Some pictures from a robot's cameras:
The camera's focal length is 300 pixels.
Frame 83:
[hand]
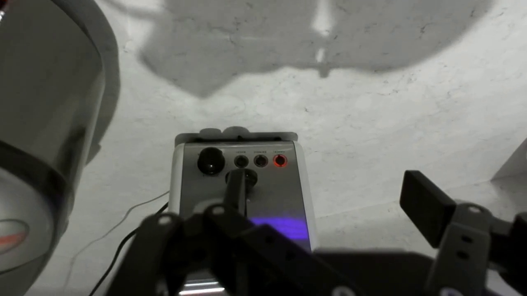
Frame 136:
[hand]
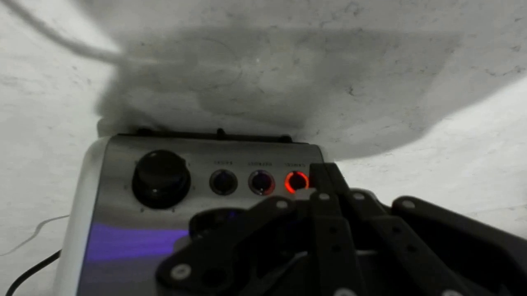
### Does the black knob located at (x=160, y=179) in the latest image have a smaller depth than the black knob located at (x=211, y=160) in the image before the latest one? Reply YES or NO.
YES.

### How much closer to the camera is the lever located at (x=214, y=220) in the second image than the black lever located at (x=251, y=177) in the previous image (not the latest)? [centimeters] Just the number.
17.1

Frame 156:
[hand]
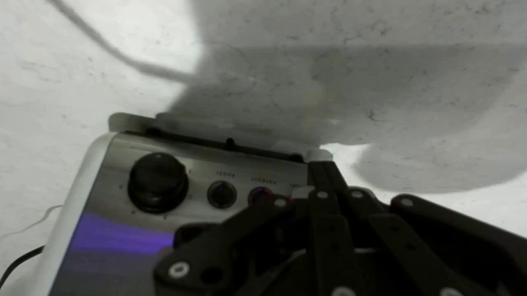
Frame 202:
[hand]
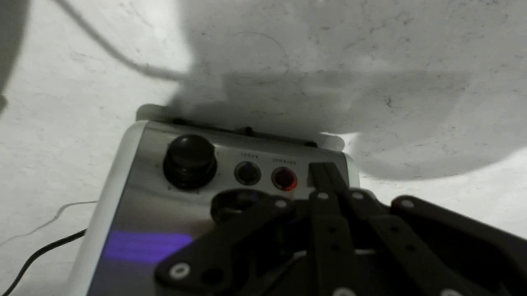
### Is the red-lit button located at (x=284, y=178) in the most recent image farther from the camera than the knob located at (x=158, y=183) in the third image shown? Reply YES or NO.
YES.

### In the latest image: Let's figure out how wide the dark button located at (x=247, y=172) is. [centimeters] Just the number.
1.6

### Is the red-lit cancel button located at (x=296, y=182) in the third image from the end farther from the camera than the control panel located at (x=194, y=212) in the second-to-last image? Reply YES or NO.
YES.

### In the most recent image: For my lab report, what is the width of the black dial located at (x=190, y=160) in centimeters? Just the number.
2.9

